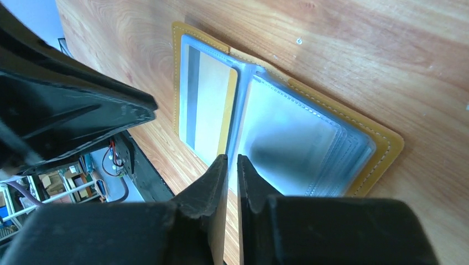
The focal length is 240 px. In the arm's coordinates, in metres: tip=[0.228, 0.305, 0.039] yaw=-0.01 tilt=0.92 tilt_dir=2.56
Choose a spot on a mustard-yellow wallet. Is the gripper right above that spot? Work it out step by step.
Mustard-yellow wallet: pixel (321, 151)
Where the gripper would land: (252, 146)
Gap right in the picture ~ 0.056 m
Gap up in the picture ~ 0.024 m (measured in the arm's xy plane; from this camera angle, the point appears below the landing spot)
Picture right, in the arm's axes = (cos(yaw), sin(yaw)) = (cos(-0.01), sin(-0.01)) = (1.000, -0.010)
Picture up, in the arm's axes = (-sin(yaw), cos(yaw)) = (0.010, 1.000)
Move = gap right * picture right + gap up * picture up = 0.056 * (1.000, -0.010) + 0.024 * (0.010, 1.000) = (0.056, 0.023) m
Goal = tip + move = (0.228, 0.305) + (0.056, 0.023) = (0.284, 0.328) m
Distance to move = sqrt(0.056**2 + 0.023**2) = 0.061 m
Lined up (within 0.02 m)? 0.061 >= 0.02, so no
